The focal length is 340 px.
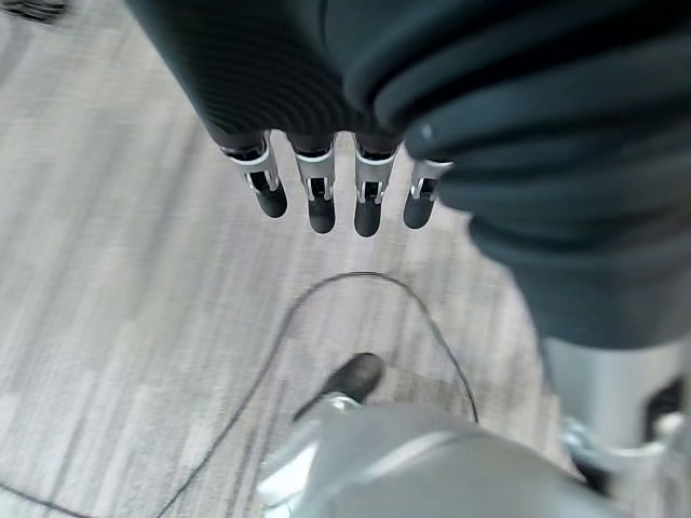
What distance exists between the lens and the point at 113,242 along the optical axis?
51.9 cm

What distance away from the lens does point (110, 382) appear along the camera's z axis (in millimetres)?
483

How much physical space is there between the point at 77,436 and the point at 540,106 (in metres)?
0.634

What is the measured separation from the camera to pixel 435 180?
125mm

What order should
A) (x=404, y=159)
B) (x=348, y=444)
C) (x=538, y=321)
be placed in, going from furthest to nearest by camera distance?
(x=404, y=159) > (x=348, y=444) > (x=538, y=321)

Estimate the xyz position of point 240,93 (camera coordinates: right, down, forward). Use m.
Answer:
(-0.024, -0.040, 0.073)

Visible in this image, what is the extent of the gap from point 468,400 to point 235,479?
361mm

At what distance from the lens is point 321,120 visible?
0.081 m

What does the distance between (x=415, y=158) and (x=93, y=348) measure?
585 millimetres

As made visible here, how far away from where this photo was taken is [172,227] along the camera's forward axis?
532 mm

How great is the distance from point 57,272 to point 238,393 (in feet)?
1.067

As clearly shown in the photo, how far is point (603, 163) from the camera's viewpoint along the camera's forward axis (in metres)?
0.045

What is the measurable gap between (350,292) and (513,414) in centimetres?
31.7

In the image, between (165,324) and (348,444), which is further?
(165,324)

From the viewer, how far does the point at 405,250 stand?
0.563m

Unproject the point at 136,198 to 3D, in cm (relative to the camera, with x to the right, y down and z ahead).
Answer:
(-34.2, -12.9, 53.5)

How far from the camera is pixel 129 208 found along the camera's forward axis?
530 millimetres

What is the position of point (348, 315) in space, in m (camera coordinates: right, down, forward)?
(-0.006, 0.059, 0.534)

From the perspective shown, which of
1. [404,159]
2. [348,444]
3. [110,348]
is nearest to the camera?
[348,444]

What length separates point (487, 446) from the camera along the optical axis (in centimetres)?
14.6

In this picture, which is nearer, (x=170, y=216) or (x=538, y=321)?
(x=538, y=321)

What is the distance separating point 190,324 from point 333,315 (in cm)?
21.5

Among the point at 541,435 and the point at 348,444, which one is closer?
the point at 348,444
